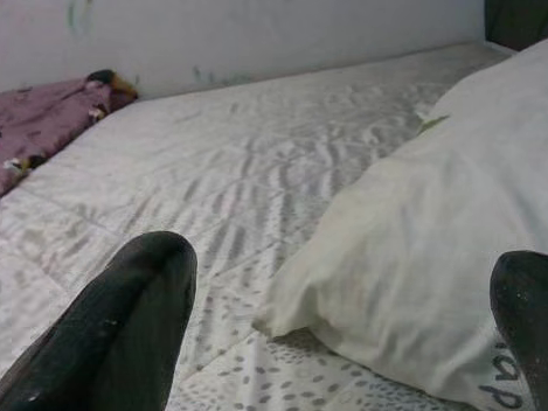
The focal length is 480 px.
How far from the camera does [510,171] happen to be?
25.1 cm

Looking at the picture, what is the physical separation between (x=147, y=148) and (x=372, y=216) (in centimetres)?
74.8

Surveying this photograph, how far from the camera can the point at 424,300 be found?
25.3 cm

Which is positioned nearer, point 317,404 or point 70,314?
point 70,314

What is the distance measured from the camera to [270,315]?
1.197 feet

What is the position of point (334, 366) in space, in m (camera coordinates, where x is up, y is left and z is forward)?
(-0.116, -0.044, 0.335)

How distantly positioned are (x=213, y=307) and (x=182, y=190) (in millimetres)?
323

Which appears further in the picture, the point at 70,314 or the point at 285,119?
the point at 285,119

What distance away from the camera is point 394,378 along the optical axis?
0.300m

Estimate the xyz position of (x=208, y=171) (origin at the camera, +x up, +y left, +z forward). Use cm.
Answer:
(5.5, 10.5, 78.5)

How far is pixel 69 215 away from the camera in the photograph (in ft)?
2.399

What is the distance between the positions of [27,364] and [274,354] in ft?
1.029

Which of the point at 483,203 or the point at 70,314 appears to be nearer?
the point at 70,314

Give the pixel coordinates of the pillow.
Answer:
(521, 245)

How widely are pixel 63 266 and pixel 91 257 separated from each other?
32 millimetres

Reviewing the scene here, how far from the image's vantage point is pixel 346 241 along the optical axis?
0.994ft

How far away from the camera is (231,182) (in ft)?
2.358

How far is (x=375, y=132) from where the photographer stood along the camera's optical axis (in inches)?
31.47
